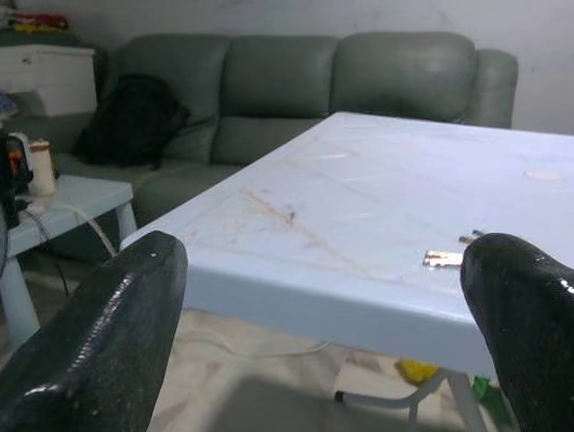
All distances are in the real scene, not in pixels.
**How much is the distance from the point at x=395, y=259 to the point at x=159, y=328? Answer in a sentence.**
The real-world distance between the point at x=395, y=259 and the point at x=159, y=328 is approximately 28.3 cm.

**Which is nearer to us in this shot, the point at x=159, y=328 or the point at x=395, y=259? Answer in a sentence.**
Checking the point at x=159, y=328 against the point at x=395, y=259, the one with less depth is the point at x=159, y=328.

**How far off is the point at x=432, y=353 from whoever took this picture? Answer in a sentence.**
The image puts the point at x=432, y=353 at a depth of 27.1 cm.

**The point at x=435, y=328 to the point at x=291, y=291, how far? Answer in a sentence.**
Going straight from the point at x=435, y=328 to the point at x=291, y=291 covers 9.6 cm.

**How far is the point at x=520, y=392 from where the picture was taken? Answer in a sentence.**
Seen from the camera, the point at x=520, y=392 lies at a depth of 7.8 cm.

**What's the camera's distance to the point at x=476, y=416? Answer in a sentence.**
The camera is separated from the point at x=476, y=416 by 51.0 cm.

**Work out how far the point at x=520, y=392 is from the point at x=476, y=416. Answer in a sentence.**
As the crow flies, the point at x=520, y=392 to the point at x=476, y=416 is 51.2 cm.

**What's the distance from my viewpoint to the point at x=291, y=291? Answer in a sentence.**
The estimated depth of the point at x=291, y=291 from the camera is 30.1 cm.

